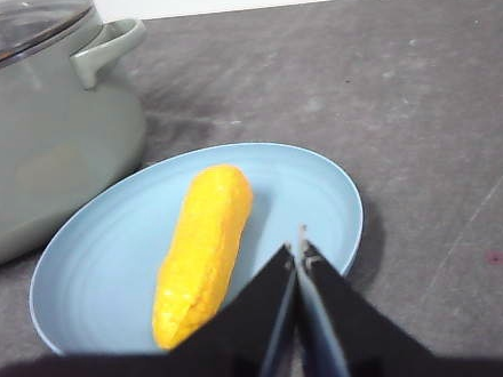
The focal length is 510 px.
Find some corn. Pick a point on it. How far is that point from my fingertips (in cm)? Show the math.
Where the fingertips would meet: at (297, 255), depth ≈ 13.4 cm
Corn: at (196, 269), depth ≈ 27.2 cm
Ahead = object depth − fingertip depth = 27.2 − 13.4 = 13.8 cm
Right of the fingertips ≈ -5.4 cm
Down from the fingertips ≈ 3.4 cm
Straight-line distance = √(ahead² + right² + down²) = √(13.8² + (-5.4)² + 3.4²) = 15.2 cm
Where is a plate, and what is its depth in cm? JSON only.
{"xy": [92, 286], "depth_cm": 31.5}
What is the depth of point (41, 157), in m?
0.32
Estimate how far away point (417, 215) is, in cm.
32.4
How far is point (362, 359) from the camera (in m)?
0.07
